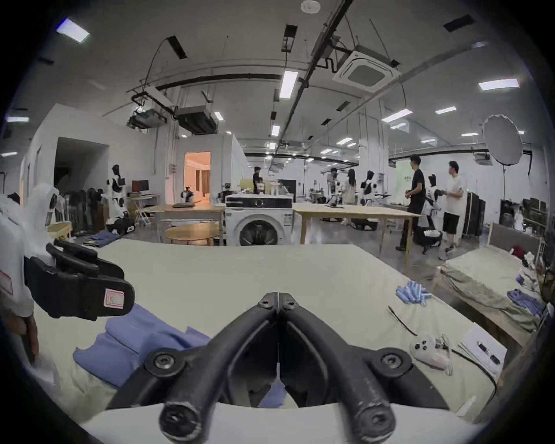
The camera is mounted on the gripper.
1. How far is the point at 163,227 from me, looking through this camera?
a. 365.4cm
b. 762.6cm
a. 365.4cm
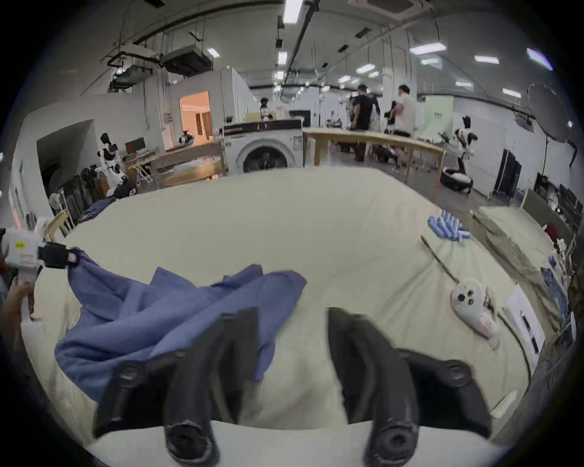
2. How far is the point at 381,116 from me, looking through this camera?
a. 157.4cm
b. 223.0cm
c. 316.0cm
c. 316.0cm
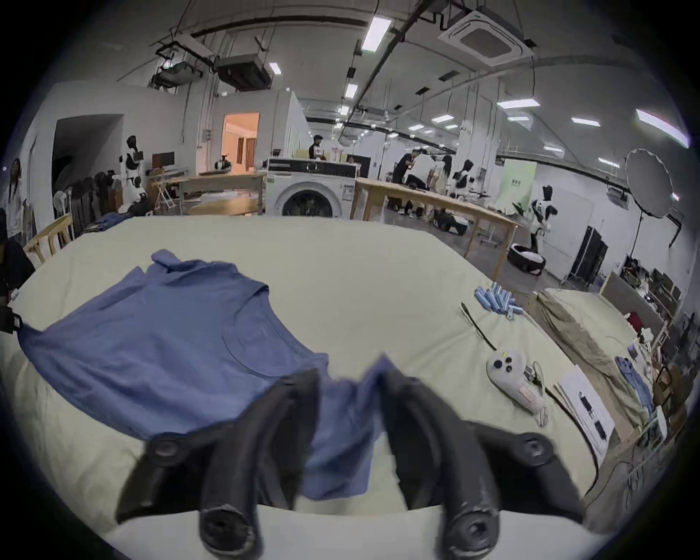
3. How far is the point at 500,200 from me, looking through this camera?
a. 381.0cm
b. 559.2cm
a. 381.0cm
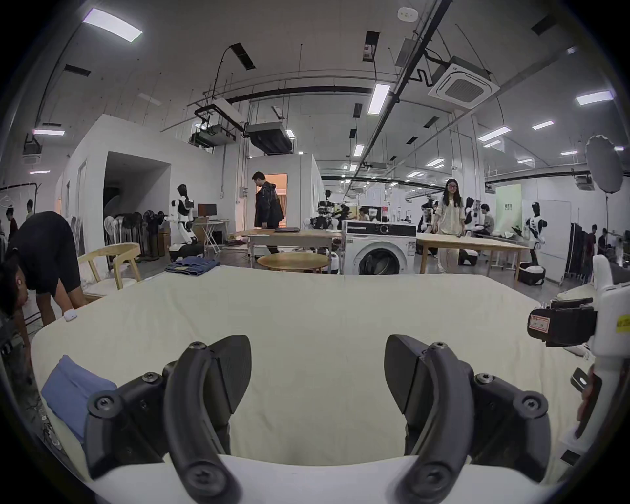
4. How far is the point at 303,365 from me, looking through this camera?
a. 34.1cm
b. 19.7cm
a. 34.1cm
